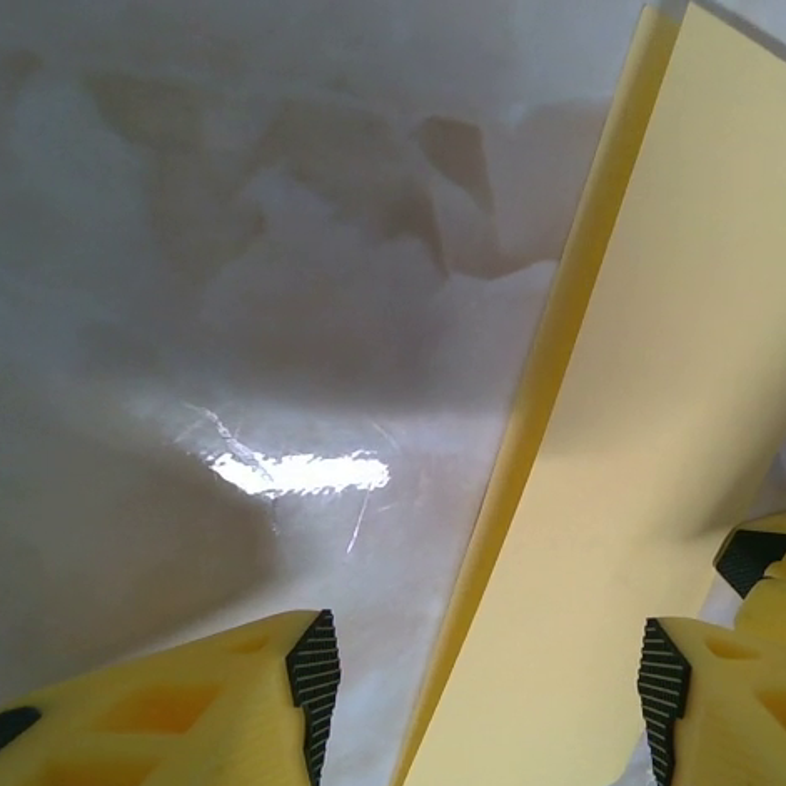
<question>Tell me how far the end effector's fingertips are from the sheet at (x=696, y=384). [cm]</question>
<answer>around 7.6 centimetres</answer>
